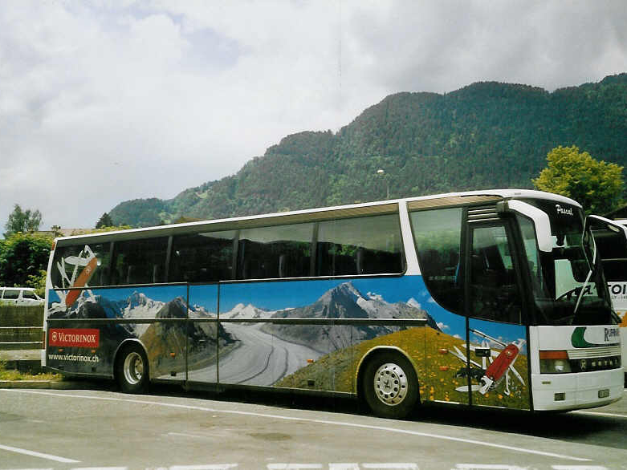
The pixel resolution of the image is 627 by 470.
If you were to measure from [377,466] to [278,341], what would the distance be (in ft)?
17.9

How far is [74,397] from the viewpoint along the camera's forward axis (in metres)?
14.1

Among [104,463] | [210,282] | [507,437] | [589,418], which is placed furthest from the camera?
[210,282]

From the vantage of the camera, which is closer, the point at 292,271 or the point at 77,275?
the point at 292,271

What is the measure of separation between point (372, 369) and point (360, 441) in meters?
2.58

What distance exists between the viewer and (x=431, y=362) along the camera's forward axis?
10.5 m

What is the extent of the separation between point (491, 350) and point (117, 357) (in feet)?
28.4

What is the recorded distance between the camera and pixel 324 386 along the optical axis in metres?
11.9

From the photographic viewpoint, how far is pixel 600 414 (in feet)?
37.9

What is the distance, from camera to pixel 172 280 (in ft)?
47.1

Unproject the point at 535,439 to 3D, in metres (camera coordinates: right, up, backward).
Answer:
(2.81, -2.59, -9.13)

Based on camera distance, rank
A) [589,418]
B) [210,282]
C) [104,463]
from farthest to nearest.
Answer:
1. [210,282]
2. [589,418]
3. [104,463]

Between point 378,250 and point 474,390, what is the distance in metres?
2.65

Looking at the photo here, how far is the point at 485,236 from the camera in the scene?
10151mm

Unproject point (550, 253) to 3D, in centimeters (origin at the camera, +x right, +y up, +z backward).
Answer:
(317, -25, -969)

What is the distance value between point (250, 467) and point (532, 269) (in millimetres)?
4682

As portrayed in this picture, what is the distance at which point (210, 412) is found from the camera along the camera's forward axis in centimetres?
1176

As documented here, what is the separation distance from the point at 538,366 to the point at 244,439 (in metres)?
3.87

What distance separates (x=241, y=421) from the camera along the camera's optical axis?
35.0 ft

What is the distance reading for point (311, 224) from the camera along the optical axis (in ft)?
40.7

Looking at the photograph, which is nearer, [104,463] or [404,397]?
[104,463]

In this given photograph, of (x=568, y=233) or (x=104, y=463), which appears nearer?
(x=104, y=463)

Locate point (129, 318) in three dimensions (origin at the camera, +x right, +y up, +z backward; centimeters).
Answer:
(-384, -174, -1502)
